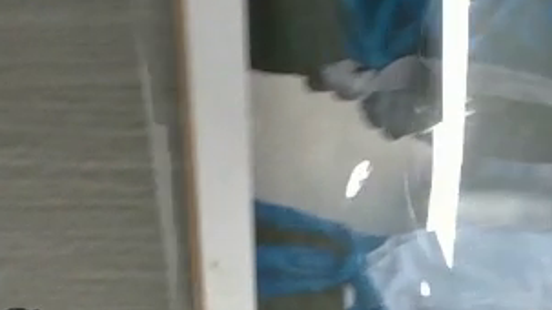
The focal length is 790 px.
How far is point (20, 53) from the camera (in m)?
0.225
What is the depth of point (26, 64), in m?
0.227
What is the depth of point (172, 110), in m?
0.231
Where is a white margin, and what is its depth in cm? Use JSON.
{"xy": [219, 252], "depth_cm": 24.8}
